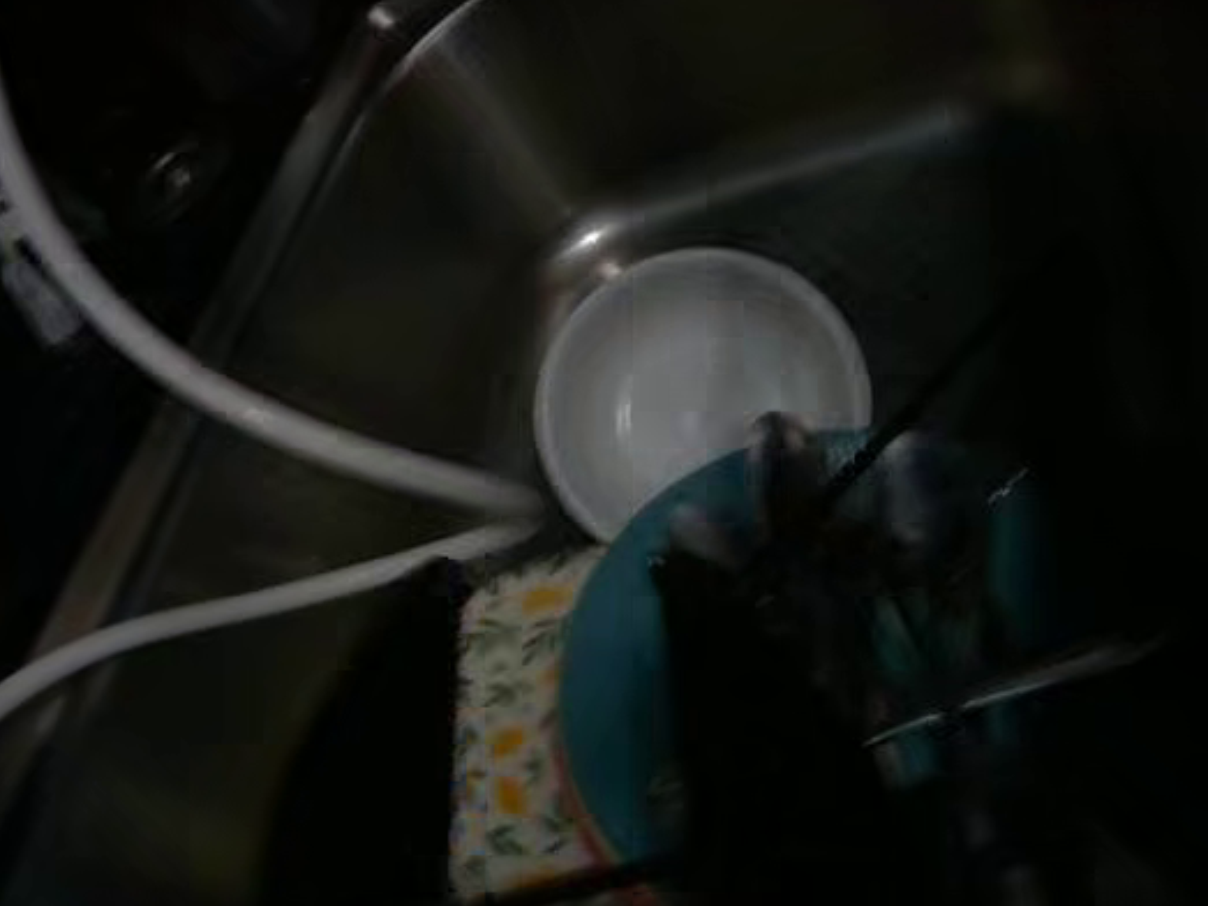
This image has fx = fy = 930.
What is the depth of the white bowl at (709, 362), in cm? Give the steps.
Physical size ≈ 14.8 cm
Edges: (536, 439), (836, 307)
Apparent size = √((836 − 536)² + (439 − 307)²) = 328 px
Distance = focal length × physical size / apparent size = 930 × 14.8 / 328 = 42.0 cm
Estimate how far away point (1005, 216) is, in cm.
42.3
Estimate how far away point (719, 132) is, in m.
0.511
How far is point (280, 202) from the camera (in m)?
0.434
